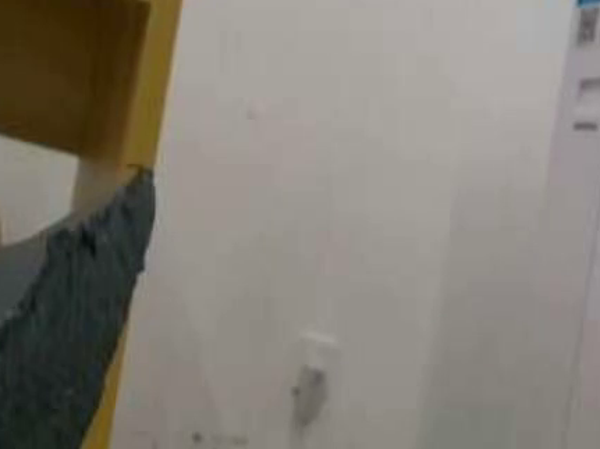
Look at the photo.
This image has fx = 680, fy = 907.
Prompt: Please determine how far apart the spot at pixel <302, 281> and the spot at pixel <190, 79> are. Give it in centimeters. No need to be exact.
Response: 39 cm

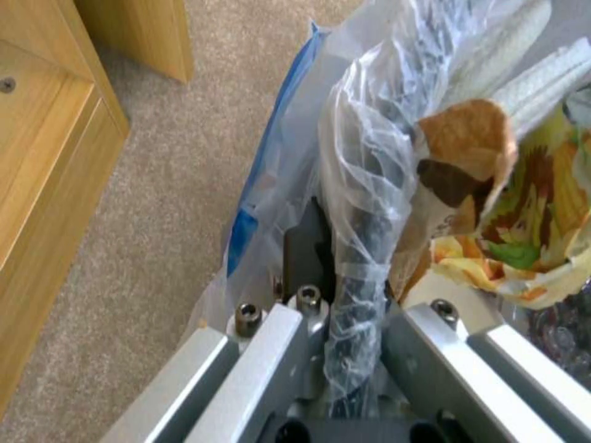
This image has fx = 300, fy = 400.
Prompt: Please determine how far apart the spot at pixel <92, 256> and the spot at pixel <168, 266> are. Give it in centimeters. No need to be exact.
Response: 9 cm

